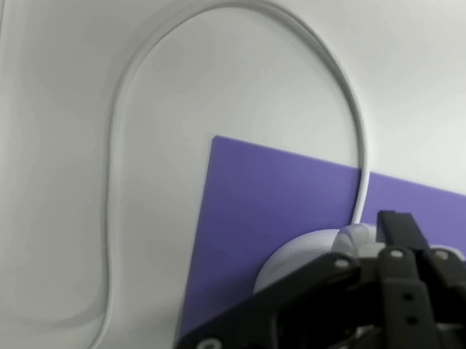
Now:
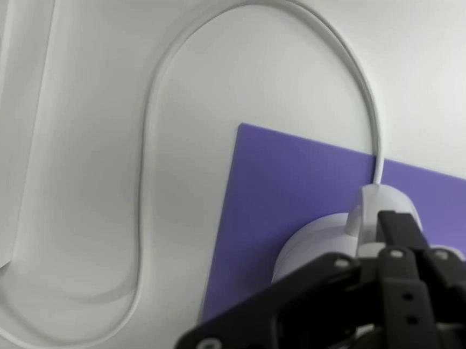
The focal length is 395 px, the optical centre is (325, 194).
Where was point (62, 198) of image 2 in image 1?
[21, 218]
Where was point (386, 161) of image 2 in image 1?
[373, 174]
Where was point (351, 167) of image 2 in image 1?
[334, 182]
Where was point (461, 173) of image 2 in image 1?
[453, 187]
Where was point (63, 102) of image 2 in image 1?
[18, 114]
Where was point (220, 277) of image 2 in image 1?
[197, 299]
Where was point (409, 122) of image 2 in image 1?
[396, 133]
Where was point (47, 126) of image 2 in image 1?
[0, 141]
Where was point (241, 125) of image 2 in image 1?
[215, 138]
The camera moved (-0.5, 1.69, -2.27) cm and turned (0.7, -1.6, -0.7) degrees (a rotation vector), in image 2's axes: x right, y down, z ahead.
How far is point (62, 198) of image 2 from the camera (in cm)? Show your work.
Same point in image 1: (21, 218)
Lens distortion: small
With the camera's turn undone = (21, 218) rotated by (-0.7, 1.6, 0.7) degrees = (38, 219)
Parallax in x = 38 - 62 = -24 px
Pixels from centre = 38 - 325 = -287 px
Depth = (focal length * move right - pixels from centre * move ahead) / parallax = (395 * (-0.5) - (-287) * (-2.27)) / (-24) = (-197.5 - 651.49) / (-24) = -848.99 / (-24) = 35.4 cm
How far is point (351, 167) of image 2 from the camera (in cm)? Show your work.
Same point in image 1: (334, 182)
Lens distortion: small
With the camera's turn undone = (334, 182) rotated by (-0.7, 1.6, 0.7) degrees = (345, 187)
Parallax in y = 187 - 167 = 20 px
Pixels from centre = 187 - 194 = -7 px
Depth = (focal length * move down - pixels from centre * move ahead) / parallax = (395 * 1.69 - (-7) * (-2.27)) / 20 = (667.55 - 15.89) / 20 = 651.66 / 20 = 32.6 cm
